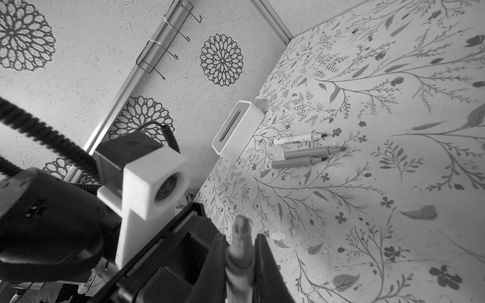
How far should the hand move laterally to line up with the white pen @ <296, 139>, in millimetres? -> 117 to the right
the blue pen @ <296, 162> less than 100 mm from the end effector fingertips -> Nope.
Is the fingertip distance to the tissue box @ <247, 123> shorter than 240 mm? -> Nope.
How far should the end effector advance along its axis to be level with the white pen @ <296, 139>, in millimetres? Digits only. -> 251
